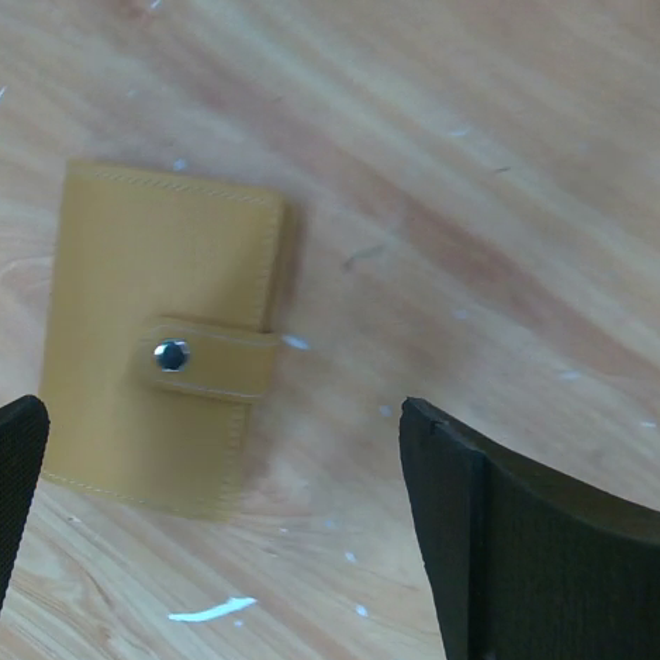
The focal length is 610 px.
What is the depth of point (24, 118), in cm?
20.5
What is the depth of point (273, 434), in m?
0.211
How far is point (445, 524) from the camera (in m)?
0.116
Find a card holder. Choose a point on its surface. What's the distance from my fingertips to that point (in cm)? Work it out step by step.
Where the fingertips would meet: pixel (222, 414), depth ~ 14.9 cm
Card holder: pixel (166, 263), depth ~ 18.0 cm
Forward = object depth - fingertip depth = 18.0 - 14.9 = 3.1 cm
Right of the fingertips ~ -1.8 cm
Down from the fingertips ~ -4.0 cm
Total distance = sqrt(forward**2 + right**2 + down**2) = sqrt(3.1**2 + (-1.8)**2 + (-4.0)**2) = 5.4 cm
